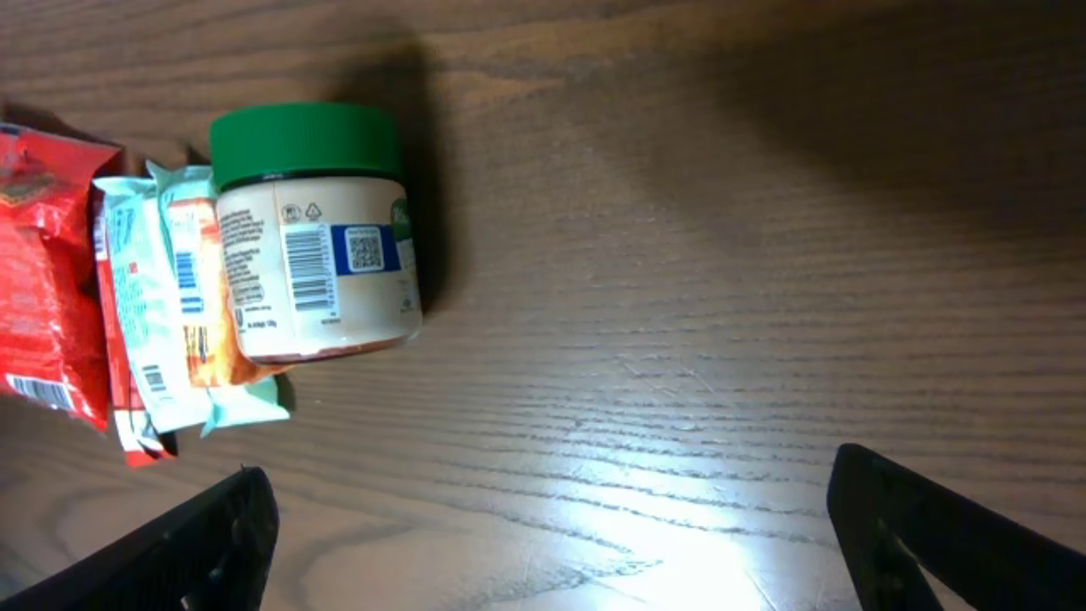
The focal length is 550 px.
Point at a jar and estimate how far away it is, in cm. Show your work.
Position in the image: (314, 221)
Endpoints: (296, 104), (334, 356)
Span in pixels = sqrt((334 - 296)^2 + (356 - 104)^2) = 255 px
Real span ≈ 8.4 cm
Depth = focal length * real span / span in pixels = 550 * 8.4 / 255 = 18.1 cm
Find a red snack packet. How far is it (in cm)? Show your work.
Position in the image: (55, 372)
Endpoints: (49, 404), (58, 136)
Span in pixels = sqrt((58 - 49)^2 + (404 - 136)^2) = 268 px
Real span ≈ 14.7 cm
Depth = focal length * real span / span in pixels = 550 * 14.7 / 268 = 30.2 cm
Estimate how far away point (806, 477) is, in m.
0.187
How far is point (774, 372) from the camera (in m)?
0.187
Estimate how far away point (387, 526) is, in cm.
25.6
